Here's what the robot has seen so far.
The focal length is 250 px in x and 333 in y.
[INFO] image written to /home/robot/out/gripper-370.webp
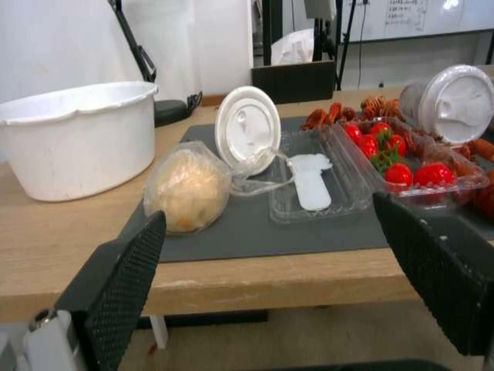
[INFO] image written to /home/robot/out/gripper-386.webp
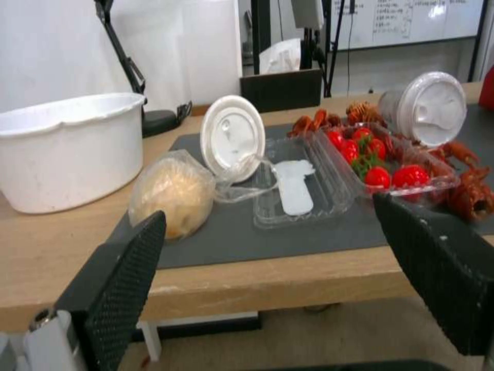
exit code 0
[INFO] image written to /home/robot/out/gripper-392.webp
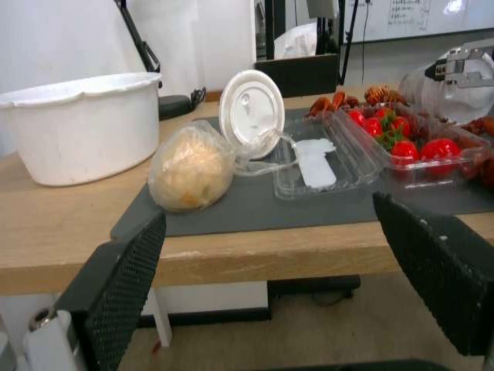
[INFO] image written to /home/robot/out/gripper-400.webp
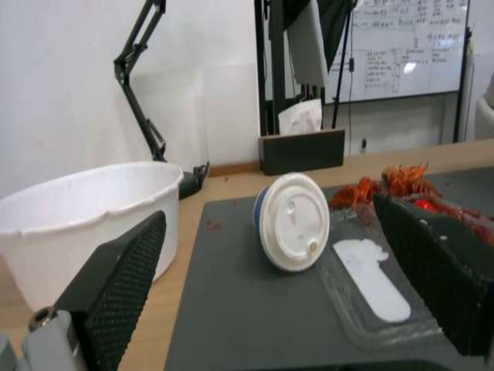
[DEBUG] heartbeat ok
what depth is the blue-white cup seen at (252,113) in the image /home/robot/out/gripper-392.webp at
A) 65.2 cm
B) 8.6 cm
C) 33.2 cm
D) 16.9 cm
C)
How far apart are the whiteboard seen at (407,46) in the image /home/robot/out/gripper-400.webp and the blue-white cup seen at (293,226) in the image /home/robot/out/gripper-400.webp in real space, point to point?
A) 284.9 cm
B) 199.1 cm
A)
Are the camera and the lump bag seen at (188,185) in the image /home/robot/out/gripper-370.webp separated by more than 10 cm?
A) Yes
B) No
A)
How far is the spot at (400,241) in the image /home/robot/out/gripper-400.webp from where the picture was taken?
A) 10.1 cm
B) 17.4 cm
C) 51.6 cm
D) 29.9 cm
A)
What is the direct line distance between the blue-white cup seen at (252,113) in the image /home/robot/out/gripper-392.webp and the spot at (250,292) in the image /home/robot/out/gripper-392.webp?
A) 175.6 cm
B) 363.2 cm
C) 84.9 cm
C)
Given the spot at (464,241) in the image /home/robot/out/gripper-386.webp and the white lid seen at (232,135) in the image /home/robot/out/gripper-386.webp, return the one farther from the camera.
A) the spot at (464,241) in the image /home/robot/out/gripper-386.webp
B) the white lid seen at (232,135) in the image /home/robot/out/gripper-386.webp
B)
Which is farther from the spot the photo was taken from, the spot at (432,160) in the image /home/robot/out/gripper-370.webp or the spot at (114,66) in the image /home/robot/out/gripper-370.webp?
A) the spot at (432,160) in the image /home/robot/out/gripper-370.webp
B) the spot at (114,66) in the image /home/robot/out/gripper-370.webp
B)
